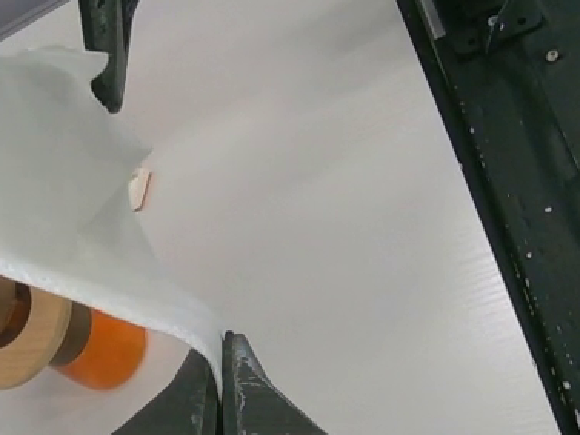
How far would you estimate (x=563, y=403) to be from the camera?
0.416 m

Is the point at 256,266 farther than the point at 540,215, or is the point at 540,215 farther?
the point at 256,266

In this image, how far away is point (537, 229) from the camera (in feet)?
1.527

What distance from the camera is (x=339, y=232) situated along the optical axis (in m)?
0.522

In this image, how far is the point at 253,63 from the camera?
24.70 inches

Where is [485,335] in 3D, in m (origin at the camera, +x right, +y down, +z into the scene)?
(0.143, 0.088, 0.450)

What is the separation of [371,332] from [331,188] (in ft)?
0.443

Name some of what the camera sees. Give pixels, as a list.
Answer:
- flat brown ring [13, 343]

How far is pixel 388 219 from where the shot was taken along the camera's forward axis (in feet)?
1.677

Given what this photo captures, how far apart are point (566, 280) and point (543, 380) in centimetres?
7.3

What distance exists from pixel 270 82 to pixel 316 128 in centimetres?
7.8

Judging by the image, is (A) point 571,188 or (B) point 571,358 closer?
(B) point 571,358

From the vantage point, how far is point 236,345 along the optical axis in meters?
0.133

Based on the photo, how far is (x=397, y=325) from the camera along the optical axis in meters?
0.474

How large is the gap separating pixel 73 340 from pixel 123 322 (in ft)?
0.262

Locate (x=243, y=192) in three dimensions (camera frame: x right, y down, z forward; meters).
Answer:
(-0.044, -0.022, 0.571)

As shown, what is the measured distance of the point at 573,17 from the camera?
519mm

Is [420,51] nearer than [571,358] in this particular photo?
No
